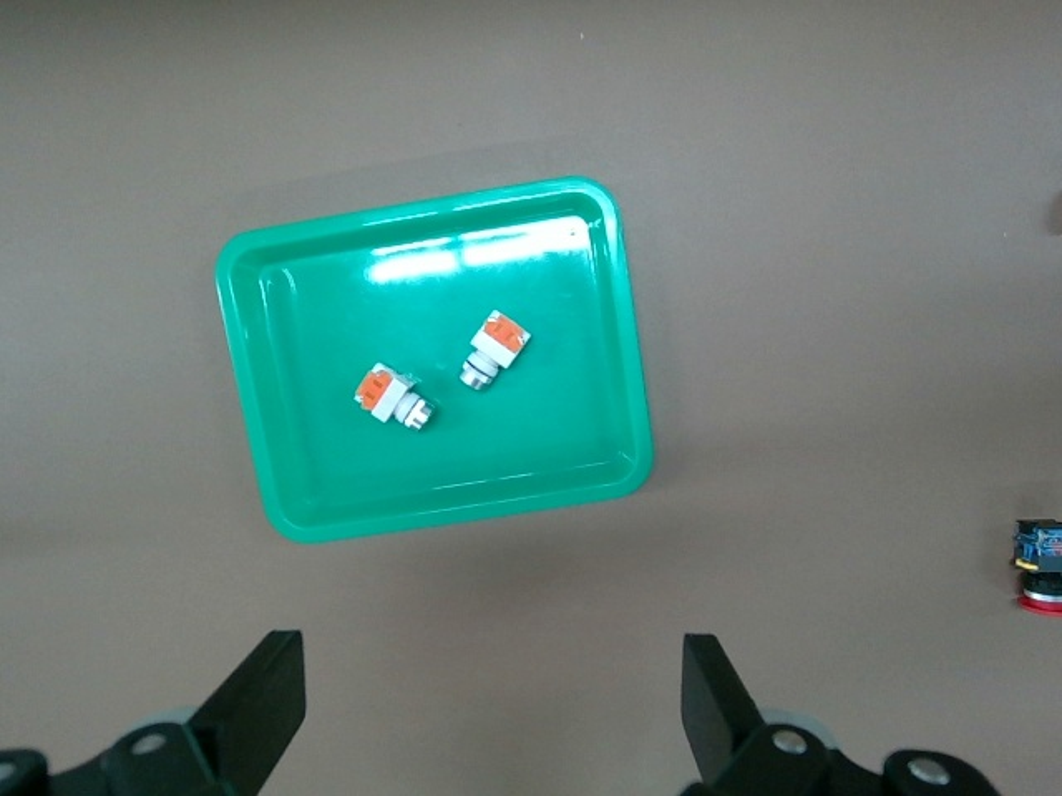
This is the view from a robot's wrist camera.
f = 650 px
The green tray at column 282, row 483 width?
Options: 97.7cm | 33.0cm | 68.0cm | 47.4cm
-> 33.0cm
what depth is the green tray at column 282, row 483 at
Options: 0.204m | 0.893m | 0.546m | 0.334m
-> 0.546m
